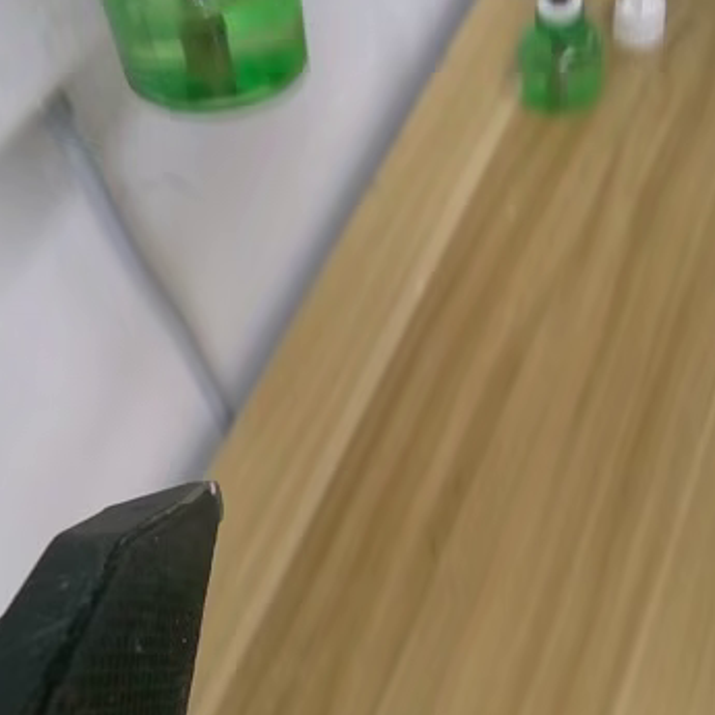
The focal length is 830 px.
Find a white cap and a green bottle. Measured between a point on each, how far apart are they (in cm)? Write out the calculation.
White cap: pixel (639, 7), depth ≈ 43.9 cm
Green bottle: pixel (208, 23), depth ≈ 16.8 cm
Offset across the image ≈ 20.9 cm
Depth offset = 43.9 - 16.8 = 27.1 cm
Distance = √(offset across the image² + depth offset²) = √(20.9² + 27.1²) = 34.2 cm
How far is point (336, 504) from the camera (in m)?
0.358
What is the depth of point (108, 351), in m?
0.286
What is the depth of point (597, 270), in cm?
39.6
